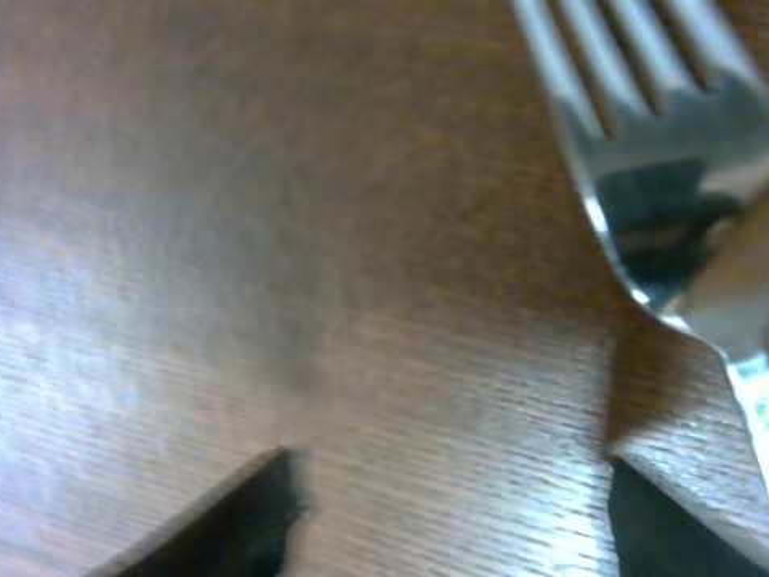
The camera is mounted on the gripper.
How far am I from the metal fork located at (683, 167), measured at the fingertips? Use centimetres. Approximately 6.5 cm.
